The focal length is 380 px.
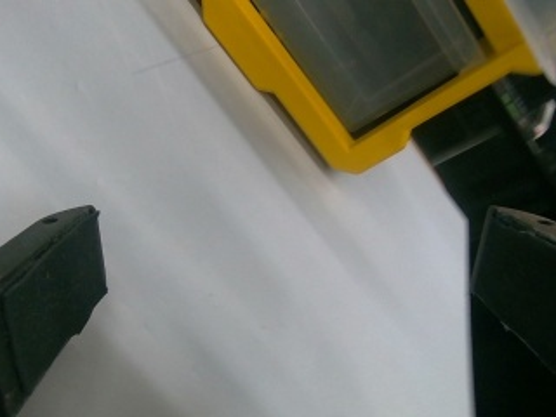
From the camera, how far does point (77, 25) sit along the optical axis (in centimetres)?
14.7

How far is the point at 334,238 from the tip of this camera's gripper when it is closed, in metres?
0.112

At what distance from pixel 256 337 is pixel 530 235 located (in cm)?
10.2

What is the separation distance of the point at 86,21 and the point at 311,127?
12.8 cm

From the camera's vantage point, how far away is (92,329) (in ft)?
0.344

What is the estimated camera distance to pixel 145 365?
0.366 ft

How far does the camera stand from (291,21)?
0.212m

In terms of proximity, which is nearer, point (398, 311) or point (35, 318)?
point (35, 318)

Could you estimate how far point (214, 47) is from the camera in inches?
8.42

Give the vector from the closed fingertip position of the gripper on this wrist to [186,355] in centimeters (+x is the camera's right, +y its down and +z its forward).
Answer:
(-3.2, 4.2, 1.0)

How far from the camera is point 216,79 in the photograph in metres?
0.202

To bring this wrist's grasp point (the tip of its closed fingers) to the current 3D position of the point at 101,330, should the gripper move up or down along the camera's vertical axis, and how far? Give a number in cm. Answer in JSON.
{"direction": "down", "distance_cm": 2.9}

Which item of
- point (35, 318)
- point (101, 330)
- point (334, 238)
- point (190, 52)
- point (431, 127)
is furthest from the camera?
point (431, 127)

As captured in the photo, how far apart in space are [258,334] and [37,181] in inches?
3.76

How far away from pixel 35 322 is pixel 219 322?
0.269 ft

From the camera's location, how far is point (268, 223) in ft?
0.601

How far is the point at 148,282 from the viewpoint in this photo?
0.406 feet

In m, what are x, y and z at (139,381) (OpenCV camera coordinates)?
(-0.041, 0.051, 0.109)

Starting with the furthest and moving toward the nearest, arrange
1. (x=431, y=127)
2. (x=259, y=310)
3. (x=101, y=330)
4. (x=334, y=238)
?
(x=431, y=127) > (x=334, y=238) > (x=259, y=310) > (x=101, y=330)

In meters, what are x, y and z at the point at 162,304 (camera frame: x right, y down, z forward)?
(-0.039, 0.032, 0.124)

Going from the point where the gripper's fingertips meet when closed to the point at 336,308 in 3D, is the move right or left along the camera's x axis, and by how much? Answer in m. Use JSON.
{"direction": "right", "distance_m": 0.027}

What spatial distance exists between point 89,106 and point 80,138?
1.5 centimetres

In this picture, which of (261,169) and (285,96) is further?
(285,96)

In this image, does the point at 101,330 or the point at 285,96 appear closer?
the point at 101,330

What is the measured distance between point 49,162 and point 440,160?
165.2cm

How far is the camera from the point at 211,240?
0.152 metres

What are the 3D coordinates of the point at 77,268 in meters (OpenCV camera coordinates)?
(-0.041, 0.012, 0.075)
